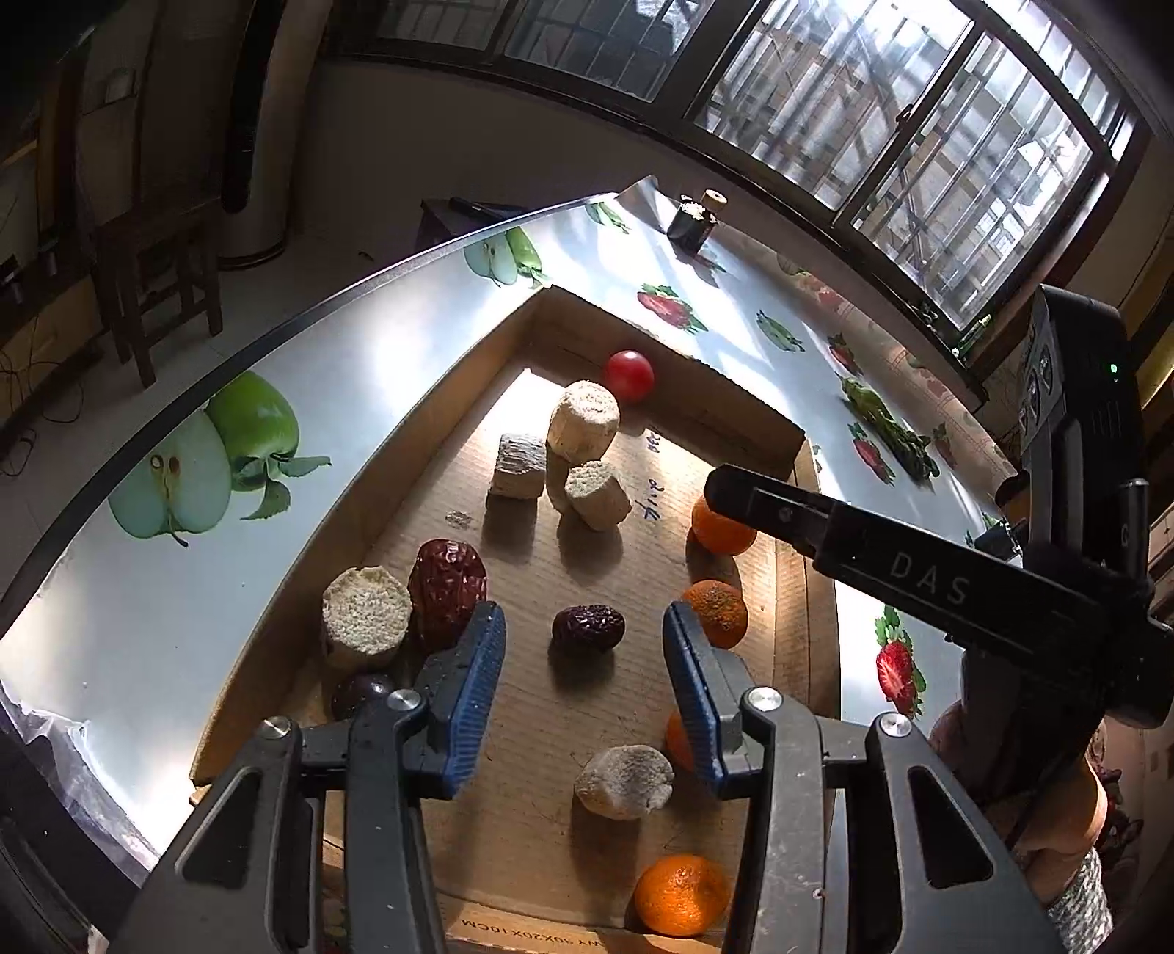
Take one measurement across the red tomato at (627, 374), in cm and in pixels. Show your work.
Physical size ≈ 3.1 cm
Endpoints: (611, 356), (646, 394)
Apparent size = sqrt((646 - 611)^2 + (394 - 356)^2) = 52 px
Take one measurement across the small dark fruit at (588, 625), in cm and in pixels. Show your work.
Physical size ≈ 1.8 cm
Endpoints: (588, 605), (588, 653)
Apparent size = 653 - 605 = 48 px
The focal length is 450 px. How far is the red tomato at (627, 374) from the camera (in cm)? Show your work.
Distance = focal length * physical size / apparent size = 450 * 3.1 / 52 = 26.8 cm
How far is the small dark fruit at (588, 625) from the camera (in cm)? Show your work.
Distance = focal length * physical size / apparent size = 450 * 1.8 / 48 = 16.9 cm
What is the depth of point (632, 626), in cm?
18.4
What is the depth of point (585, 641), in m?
0.158
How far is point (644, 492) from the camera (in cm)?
23.4
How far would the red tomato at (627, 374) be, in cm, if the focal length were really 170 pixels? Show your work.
Distance = focal length * physical size / apparent size = 170 * 3.1 / 52 = 10.1 cm
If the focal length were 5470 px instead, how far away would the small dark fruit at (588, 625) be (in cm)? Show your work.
Distance = focal length * physical size / apparent size = 5470 * 1.8 / 48 = 205.1 cm
